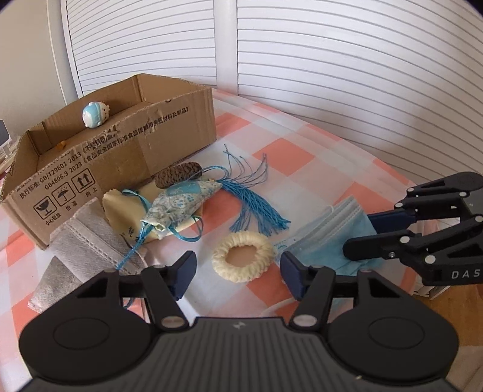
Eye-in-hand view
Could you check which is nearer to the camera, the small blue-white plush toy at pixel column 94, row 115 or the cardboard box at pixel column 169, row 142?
The cardboard box.
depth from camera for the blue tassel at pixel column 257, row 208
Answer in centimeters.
21 cm.
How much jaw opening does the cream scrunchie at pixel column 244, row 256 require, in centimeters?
4 cm.
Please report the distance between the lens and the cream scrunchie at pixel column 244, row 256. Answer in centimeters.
17 cm.
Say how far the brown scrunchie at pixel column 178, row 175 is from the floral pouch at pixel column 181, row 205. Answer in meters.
0.04 m.
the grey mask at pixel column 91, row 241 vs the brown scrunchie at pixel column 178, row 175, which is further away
The brown scrunchie.
